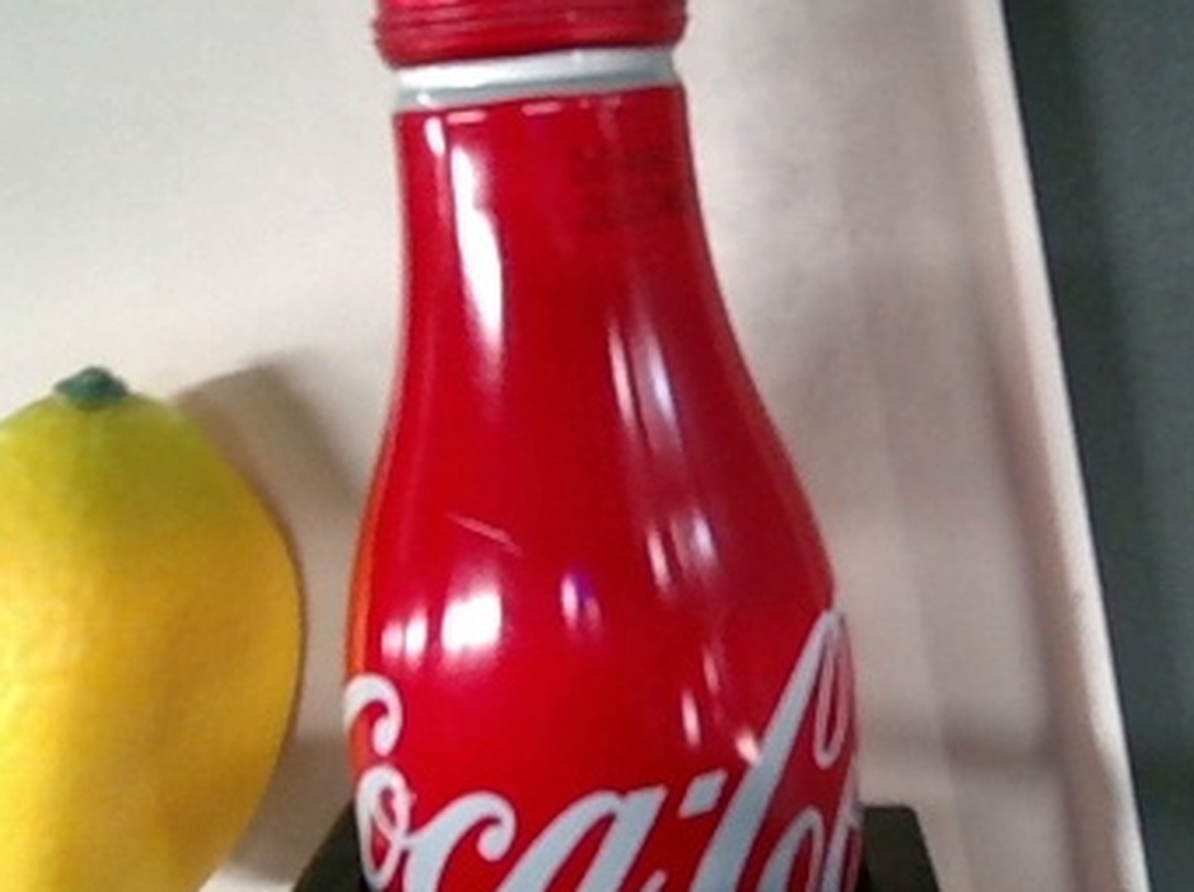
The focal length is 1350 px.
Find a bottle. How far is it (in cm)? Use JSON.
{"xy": [600, 669], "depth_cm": 11.1}
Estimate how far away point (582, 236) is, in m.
0.112
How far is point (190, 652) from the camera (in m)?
0.172
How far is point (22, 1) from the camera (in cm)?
20.4
